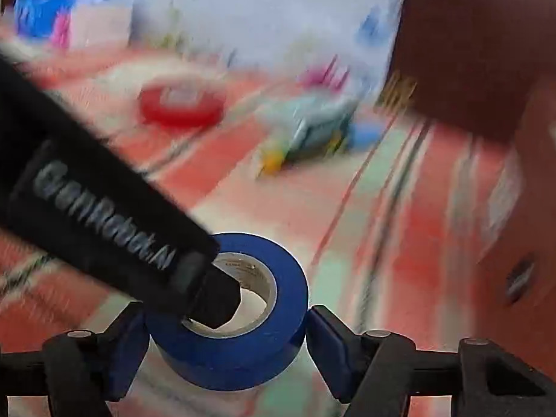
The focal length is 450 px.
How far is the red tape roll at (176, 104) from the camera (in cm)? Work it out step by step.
Actual size ≈ 6.9 cm
Opposite edges: (138, 103), (224, 103)
Size in the image = 224 − 138 = 86 px
Distance = focal length × actual size ÷ size in the image = 450 × 6.9 ÷ 86 = 36.1 cm
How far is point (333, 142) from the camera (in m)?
0.344
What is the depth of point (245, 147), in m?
0.333
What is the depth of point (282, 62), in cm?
49.4
